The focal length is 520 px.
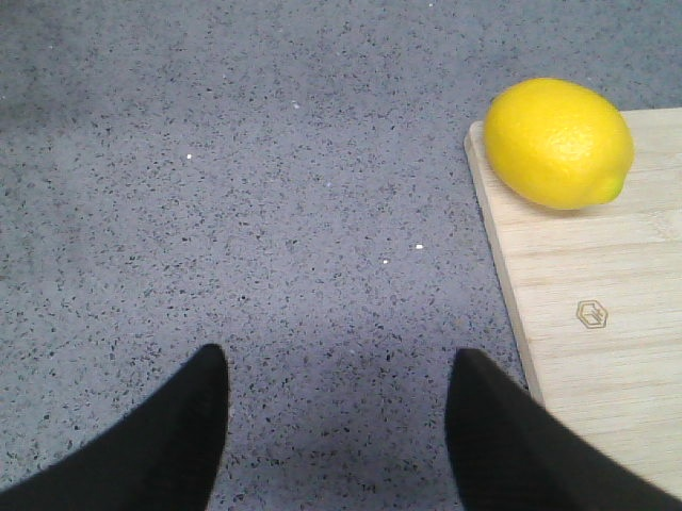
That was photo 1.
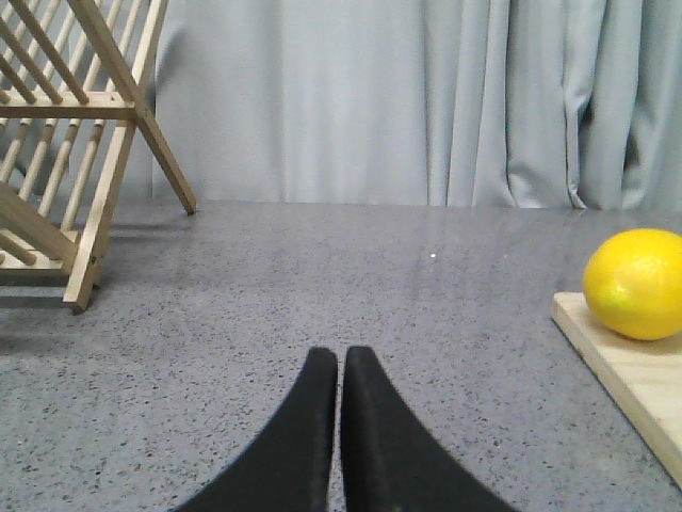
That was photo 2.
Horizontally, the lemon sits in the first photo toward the right.
